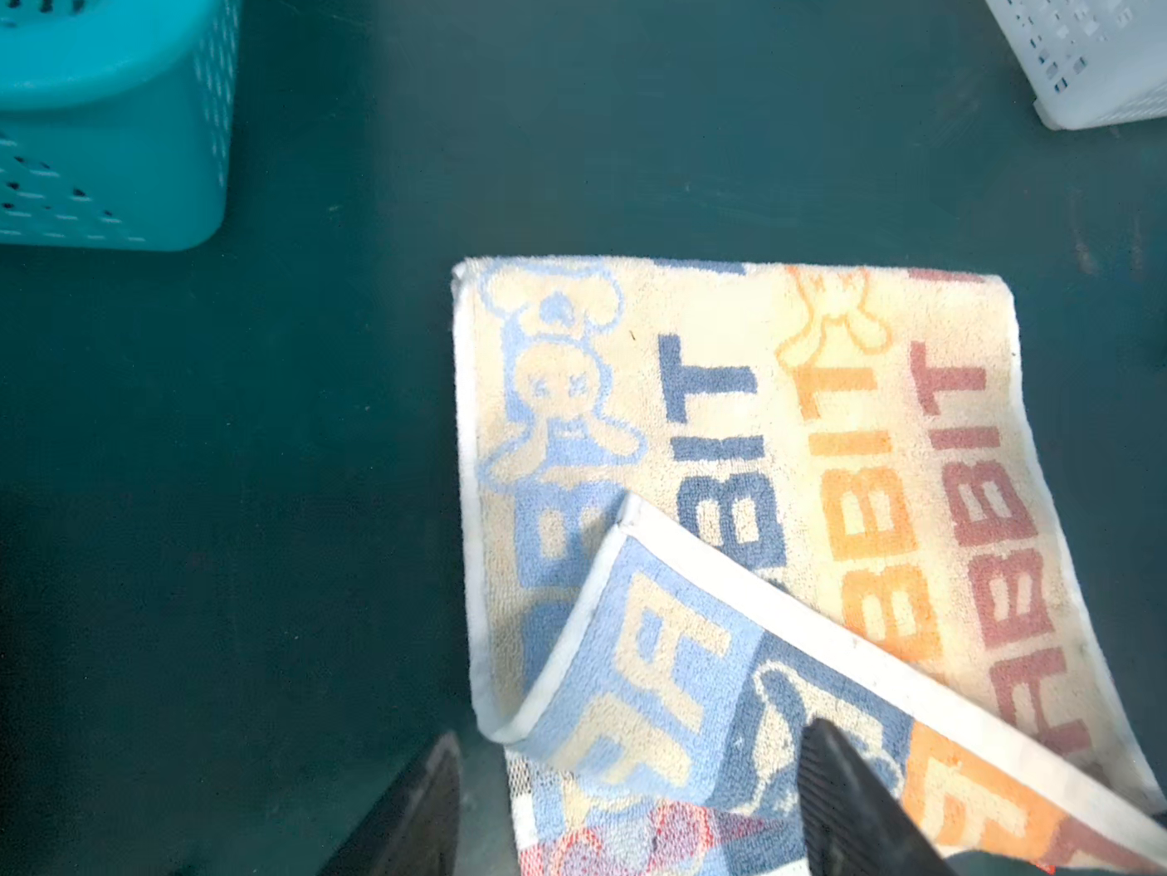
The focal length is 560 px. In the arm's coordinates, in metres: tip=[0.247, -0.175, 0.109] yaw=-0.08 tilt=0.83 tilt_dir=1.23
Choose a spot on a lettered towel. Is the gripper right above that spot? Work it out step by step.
Lettered towel: at (795, 403)
Going straight down, the gripper lands at: (544, 695)
Error right in the picture ~ 0.101 m
Error up in the picture ~ 0.101 m
Picture right, in the arm's axes = (cos(yaw), sin(yaw)) = (cos(-0.08), sin(-0.08)) = (0.997, -0.080)
Picture up, in the arm's axes = (-sin(yaw), cos(yaw)) = (0.080, 0.997)
Move = error right * picture right + error up * picture up = 0.101 * (0.997, -0.080) + 0.101 * (0.080, 0.997) = (0.109, 0.093) m
Goal = tip + move = (0.247, -0.175) + (0.109, 0.093) = (0.356, -0.082) m
Distance to move = sqrt(0.109**2 + 0.093**2) = 0.143 m
Lined up (within 0.02 m)? 0.143 >= 0.02, so no
